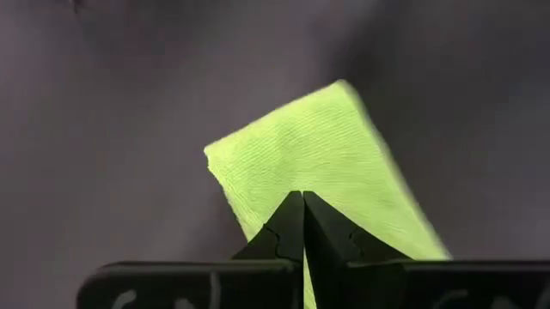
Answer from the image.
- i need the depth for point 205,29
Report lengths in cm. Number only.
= 20.1
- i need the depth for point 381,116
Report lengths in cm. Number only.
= 20.0
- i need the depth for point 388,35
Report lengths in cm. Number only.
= 20.1
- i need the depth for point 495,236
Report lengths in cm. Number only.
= 19.7
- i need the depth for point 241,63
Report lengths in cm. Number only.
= 20.0
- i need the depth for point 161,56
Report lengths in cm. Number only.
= 20.1
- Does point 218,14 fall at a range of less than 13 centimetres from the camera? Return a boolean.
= False
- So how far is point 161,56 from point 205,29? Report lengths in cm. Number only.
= 3.8
